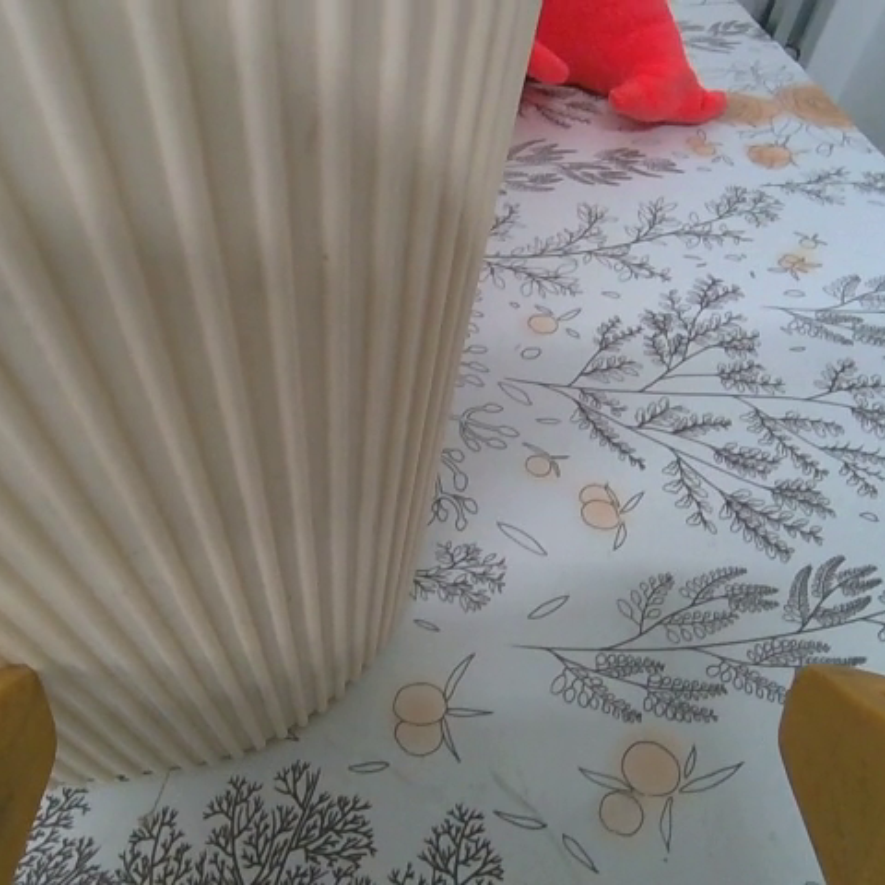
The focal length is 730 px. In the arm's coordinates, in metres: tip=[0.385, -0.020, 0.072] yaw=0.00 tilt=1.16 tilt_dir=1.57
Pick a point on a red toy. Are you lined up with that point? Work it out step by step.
Red toy: pixel (607, 47)
Spot straight below the gripper: (412, 815)
Error right in the image ~ 0.080 m
Error up in the image ~ 0.277 m
Image right, in the arm's axes = (cos(yaw), sin(yaw)) = (cos(0.00), sin(0.00)) = (1.000, 0.000)
Image up, in the arm's axes = (-sin(yaw), cos(yaw)) = (0.000, 1.000)
Move = error right * image right + error up * image up = 0.080 * (1.000, 0.000) + 0.277 * (0.000, 1.000) = (0.080, 0.277) m
Goal = tip + move = (0.385, -0.020) + (0.080, 0.277) = (0.465, 0.257) m
Length of the move = sqrt(0.080**2 + 0.277**2) = 0.288 m
Lined up (within 0.02 m)? 0.288 >= 0.02, so no
